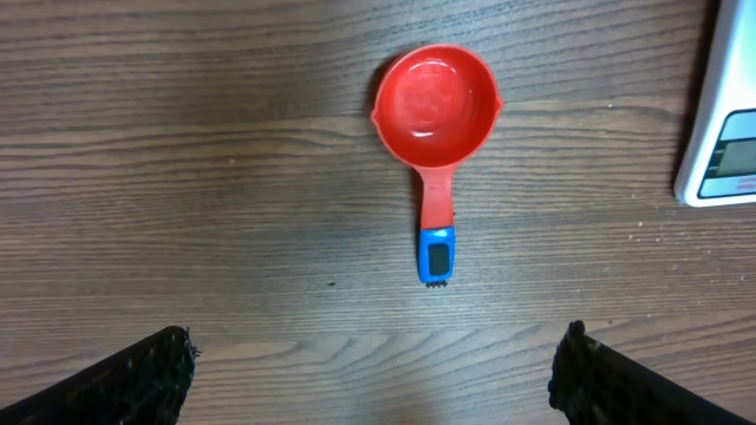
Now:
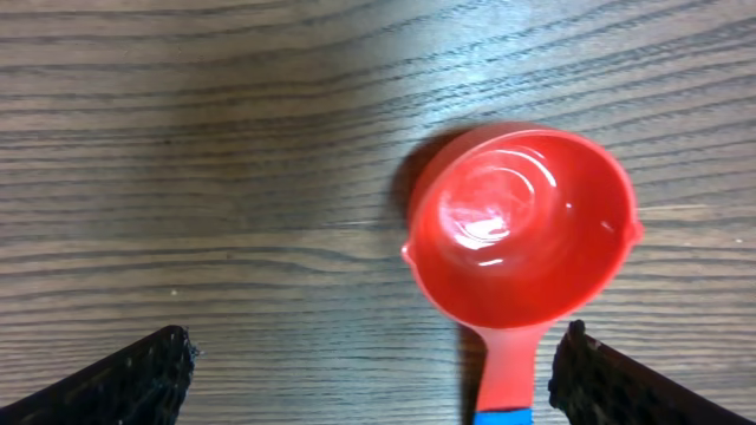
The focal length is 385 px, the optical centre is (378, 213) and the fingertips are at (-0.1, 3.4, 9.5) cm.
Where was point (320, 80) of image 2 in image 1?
[322, 21]
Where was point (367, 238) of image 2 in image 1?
[353, 122]
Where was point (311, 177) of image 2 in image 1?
[317, 83]
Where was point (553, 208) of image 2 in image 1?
[463, 98]
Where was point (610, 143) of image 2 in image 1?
[498, 60]
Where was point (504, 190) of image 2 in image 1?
[435, 89]
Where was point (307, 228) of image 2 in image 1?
[315, 116]
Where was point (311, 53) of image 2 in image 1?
[316, 4]
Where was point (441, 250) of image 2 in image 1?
[396, 125]
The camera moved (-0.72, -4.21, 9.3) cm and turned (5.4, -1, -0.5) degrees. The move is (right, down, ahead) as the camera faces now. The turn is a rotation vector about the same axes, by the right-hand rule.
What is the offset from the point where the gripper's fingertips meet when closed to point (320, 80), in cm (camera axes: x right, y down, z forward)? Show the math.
In image 1: (322, 21)
Lens distortion: small, but the parallax is too slight for a reliable depth
Depth ≈ 12.7 cm
Right of the camera = (x - centre x) × depth / focal length = (320 - 378) × 12.7 / 385 = -1.9 cm
Down from the camera = (y - centre y) × depth / focal length = (80 - 213) × 12.7 / 385 = -4.4 cm
From the fingertips = (right, down, depth) - fingertips = (-1.9, -4.4, 12.7) - (-0.1, 3.4, 9.5) = (-1.8, -7.8, 3.2) cm
Between the fingers? no
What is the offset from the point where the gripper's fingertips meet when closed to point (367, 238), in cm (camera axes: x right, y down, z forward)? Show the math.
In image 1: (353, 122)
Lens distortion: small
Without the rotation = (353, 122) rotated by (-5.4, 1, 0.5) degrees = (361, 159)
Disparity in y = 159 - 238 = -79 px
Pixels from centre = 159 - 213 = -54 px
Depth = (focal length × move down - pixels from centre × move ahead) / disparity = (385 × (-4.21) - (-54) × 9.3) / (-79) = (-1620.85 - (-502.2)) / (-79) = -1118.65 / (-79) = 14.2 cm
Right of the camera = (x - centre x) × depth / focal length = (367 - 378) × 14.2 / 385 = -0.4 cm
Down from the camera = (y - centre y) × depth / focal length = (238 - 213) × 14.2 / 385 = 0.9 cm
From the fingertips = (right, down, depth) - fingertips = (-0.4, 0.9, 14.2) - (-0.1, 3.4, 9.5) = (-0.3, -2.5, 4.7) cm
Between the fingers? no
